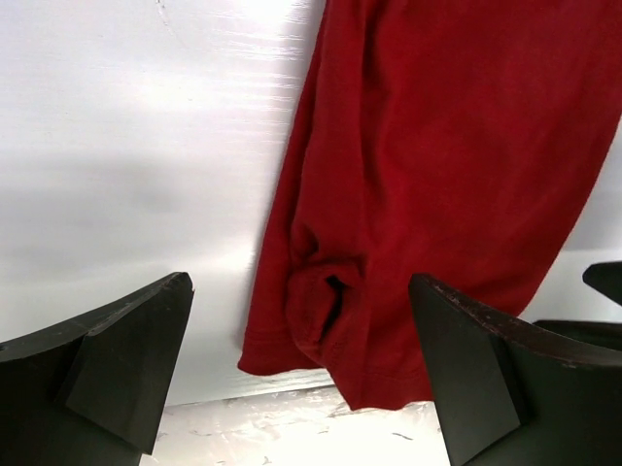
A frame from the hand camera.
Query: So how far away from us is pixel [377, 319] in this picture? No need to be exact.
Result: About 0.19 m
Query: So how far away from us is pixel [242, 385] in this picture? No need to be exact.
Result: About 0.21 m
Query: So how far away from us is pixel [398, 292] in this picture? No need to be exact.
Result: About 0.20 m
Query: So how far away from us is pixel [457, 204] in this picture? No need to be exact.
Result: About 0.18 m
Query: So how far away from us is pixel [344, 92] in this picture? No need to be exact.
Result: About 0.14 m
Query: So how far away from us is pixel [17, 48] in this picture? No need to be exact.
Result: About 0.13 m
